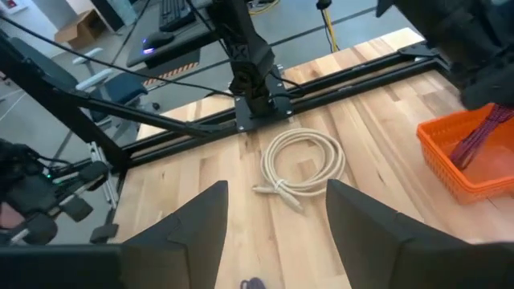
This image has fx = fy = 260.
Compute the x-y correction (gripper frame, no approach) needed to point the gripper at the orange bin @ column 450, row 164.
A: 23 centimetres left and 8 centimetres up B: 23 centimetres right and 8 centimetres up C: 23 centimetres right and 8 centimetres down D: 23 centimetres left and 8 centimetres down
C
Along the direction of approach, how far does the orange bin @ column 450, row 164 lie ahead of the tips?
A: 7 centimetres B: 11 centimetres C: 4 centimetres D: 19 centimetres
D
